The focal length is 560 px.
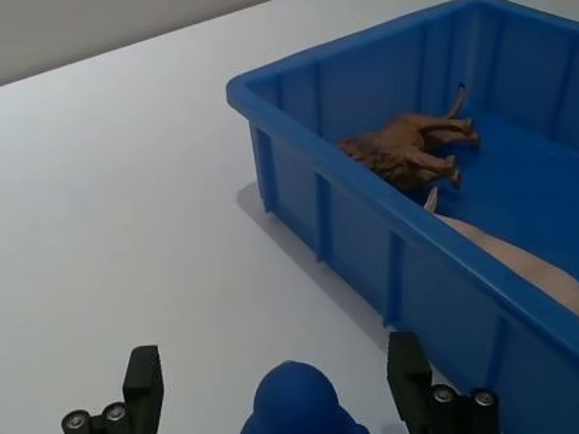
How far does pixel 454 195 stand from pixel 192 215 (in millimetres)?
138

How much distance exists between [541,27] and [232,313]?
0.22 meters

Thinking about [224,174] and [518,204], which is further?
[224,174]

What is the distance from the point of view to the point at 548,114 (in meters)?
0.32

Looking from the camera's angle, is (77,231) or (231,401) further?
(77,231)

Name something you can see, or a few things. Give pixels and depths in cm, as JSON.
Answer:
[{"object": "small blue ball", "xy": [299, 423], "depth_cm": 15.4}]

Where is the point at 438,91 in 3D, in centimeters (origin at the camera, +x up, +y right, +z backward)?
(7.6, 9.0, -34.3)

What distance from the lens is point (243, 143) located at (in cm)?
35.5

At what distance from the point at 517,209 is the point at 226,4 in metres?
0.38

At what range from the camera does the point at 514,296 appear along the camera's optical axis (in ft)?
0.51

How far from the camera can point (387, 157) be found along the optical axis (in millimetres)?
273

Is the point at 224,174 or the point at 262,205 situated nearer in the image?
the point at 262,205

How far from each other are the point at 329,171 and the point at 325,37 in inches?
11.92

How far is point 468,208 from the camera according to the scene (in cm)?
28.8

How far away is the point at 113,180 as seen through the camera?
32.8 centimetres

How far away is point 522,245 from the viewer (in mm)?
266

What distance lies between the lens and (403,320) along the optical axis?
0.22m

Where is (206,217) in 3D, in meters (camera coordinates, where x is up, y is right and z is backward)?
(0.000, -0.045, -0.300)
